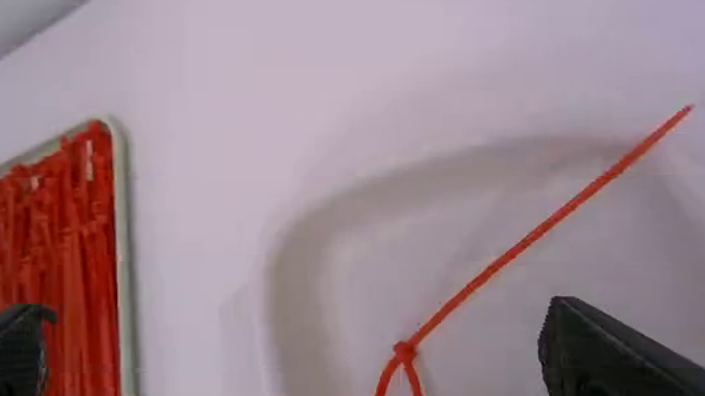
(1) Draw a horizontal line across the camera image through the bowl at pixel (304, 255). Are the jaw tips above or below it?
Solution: Below.
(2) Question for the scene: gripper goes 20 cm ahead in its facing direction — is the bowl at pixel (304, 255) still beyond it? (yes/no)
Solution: No.
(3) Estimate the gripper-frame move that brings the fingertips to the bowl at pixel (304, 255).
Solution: 0.4 cm to the right; 10.1 cm down; 15.0 cm forward.
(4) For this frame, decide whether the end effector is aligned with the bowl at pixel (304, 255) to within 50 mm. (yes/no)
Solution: No.
